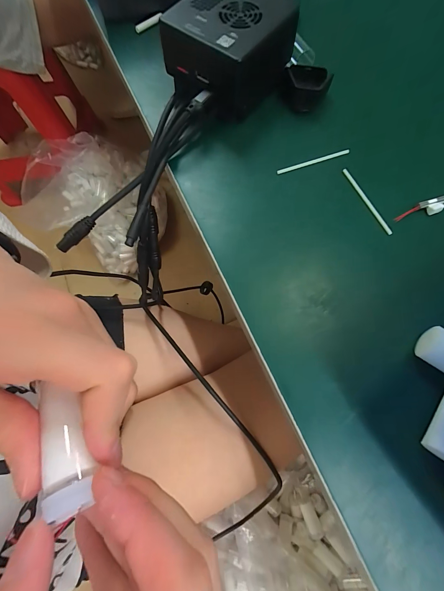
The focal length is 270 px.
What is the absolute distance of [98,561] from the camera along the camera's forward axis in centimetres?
11.3

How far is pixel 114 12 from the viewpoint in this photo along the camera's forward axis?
244mm

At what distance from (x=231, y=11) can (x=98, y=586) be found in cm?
32.3

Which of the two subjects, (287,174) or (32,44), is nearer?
(287,174)

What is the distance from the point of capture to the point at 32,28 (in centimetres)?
56.5

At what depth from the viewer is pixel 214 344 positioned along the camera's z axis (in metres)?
0.369

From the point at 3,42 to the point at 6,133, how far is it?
578mm

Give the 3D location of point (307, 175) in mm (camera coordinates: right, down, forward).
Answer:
(66, -94, 207)

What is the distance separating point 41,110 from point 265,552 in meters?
1.117

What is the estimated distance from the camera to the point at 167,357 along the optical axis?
350 mm

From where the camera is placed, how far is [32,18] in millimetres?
550

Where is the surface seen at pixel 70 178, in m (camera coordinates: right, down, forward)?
(-0.461, -0.362, 0.831)

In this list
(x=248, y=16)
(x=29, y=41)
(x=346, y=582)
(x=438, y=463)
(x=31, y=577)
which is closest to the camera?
(x=31, y=577)

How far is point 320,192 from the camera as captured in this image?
0.210 m

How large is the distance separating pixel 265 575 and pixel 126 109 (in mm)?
1620

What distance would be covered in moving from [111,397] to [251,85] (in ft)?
0.742

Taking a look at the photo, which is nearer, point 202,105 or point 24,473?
point 24,473

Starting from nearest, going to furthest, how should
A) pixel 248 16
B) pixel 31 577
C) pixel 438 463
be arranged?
pixel 31 577 → pixel 438 463 → pixel 248 16

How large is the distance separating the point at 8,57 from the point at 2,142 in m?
0.579

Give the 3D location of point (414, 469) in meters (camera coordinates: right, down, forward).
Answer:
(0.106, 0.095, 0.153)

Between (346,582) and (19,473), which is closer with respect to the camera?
(19,473)

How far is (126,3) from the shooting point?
0.796 feet

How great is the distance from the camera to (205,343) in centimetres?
36.9
